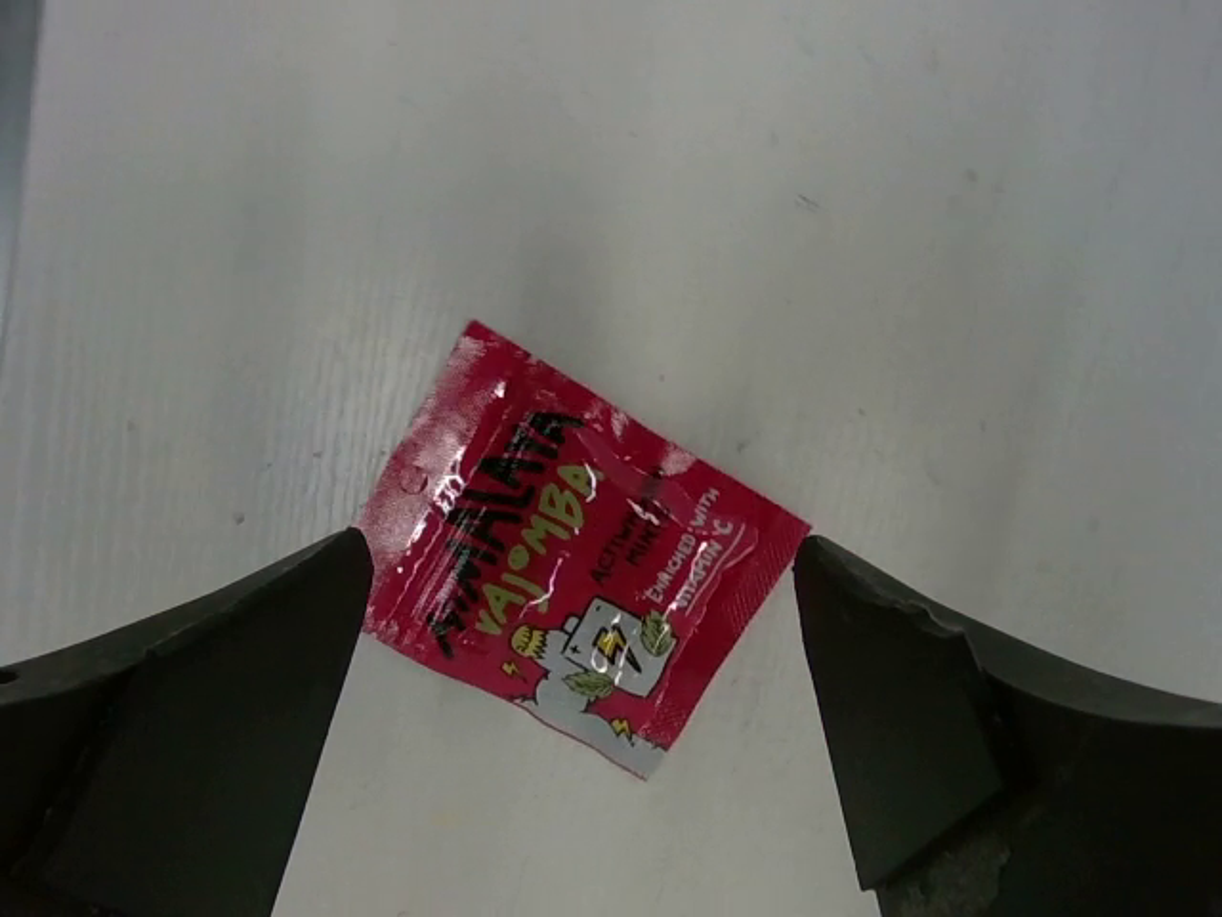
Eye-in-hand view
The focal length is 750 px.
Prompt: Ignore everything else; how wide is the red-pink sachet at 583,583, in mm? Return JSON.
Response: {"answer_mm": 106}

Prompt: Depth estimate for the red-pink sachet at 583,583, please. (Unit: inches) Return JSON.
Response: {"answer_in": 8.0}

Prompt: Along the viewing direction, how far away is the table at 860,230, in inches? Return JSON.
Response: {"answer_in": 7.8}

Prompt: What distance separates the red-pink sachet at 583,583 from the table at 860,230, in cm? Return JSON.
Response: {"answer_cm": 12.1}

